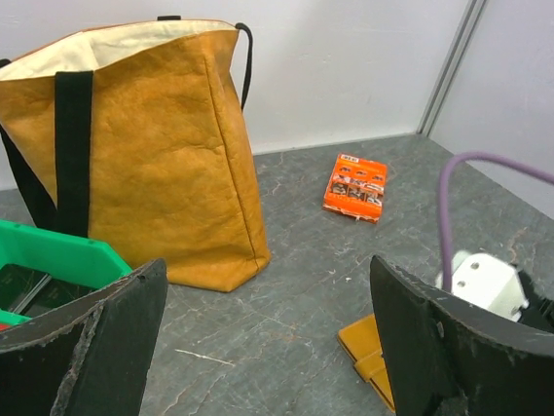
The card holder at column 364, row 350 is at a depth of 43 centimetres.
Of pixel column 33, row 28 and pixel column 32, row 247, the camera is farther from pixel column 33, row 28.
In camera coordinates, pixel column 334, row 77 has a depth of 81 centimetres.
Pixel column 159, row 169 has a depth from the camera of 42 centimetres.
